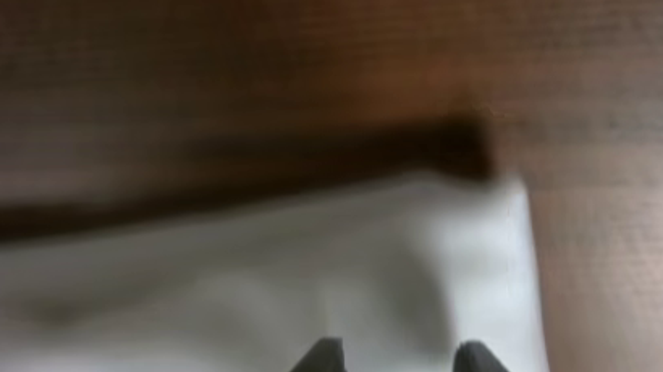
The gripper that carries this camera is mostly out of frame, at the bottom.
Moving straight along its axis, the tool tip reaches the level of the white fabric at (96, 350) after 1.7 inches.
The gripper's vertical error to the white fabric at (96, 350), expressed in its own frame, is 1.5 inches down.
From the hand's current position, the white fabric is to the left.
